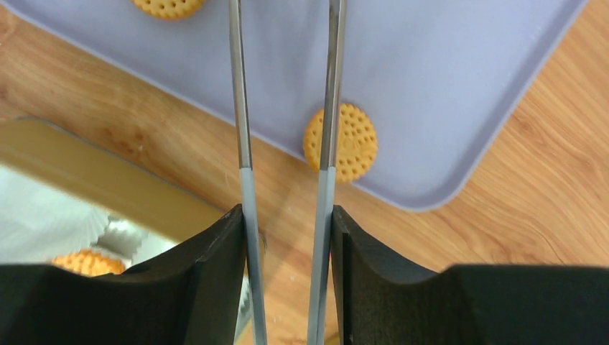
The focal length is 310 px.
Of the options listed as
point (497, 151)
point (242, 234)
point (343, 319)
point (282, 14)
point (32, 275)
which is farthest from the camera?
point (497, 151)

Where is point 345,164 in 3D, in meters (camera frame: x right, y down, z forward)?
(0.026, -0.004, 0.188)

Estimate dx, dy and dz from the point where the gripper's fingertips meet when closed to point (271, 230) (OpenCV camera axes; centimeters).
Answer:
(-1.5, 2.3, 7.2)

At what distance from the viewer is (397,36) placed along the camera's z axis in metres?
0.190

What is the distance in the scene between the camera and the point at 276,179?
0.692 ft

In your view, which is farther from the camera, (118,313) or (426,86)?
(426,86)

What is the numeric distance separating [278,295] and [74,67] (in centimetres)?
20.2

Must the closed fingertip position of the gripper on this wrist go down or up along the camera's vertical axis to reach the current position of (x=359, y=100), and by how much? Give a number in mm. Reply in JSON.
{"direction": "up", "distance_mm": 64}

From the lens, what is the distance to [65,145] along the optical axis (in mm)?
173

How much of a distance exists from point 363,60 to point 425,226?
131mm

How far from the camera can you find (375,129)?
20.4 cm

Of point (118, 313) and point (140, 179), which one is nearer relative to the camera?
point (118, 313)

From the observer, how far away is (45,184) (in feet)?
0.459

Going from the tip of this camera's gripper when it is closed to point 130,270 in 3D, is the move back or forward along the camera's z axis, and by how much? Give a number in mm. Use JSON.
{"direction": "back", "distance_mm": 78}

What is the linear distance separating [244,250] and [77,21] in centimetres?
15.9

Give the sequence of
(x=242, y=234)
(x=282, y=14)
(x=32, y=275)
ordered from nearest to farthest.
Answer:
(x=32, y=275) < (x=242, y=234) < (x=282, y=14)

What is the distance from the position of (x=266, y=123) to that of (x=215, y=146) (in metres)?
0.037

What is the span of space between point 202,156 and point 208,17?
0.273 ft

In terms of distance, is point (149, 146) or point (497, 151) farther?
point (497, 151)

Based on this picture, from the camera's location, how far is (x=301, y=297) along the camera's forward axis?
239mm

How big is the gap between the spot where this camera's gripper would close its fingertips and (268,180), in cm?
6.5

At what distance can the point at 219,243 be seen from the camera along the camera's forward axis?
97 mm

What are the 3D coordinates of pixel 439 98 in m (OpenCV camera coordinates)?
(0.091, -0.047, 0.203)

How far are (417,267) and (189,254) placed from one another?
6.0 cm

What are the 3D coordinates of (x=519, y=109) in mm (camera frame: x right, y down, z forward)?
(153, -43, 215)

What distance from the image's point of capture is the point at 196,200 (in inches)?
7.95

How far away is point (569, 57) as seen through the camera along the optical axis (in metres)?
0.208
